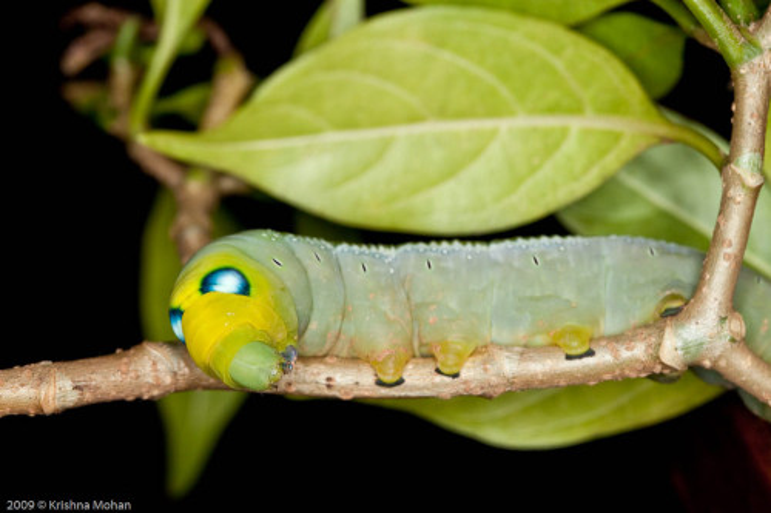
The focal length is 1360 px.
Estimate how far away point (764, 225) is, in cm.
16.8
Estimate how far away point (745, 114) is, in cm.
13.5
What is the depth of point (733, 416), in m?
0.177
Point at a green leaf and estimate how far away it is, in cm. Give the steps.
Position in the image: (437, 124)
Endpoints: (145, 142), (686, 133)
Apparent size = √((686 − 145)² + (142 − 133)²) = 541 px
True size ≈ 6.6 cm
Distance = focal length × true size ÷ apparent size = 1360 × 6.6 ÷ 541 = 16.6 cm
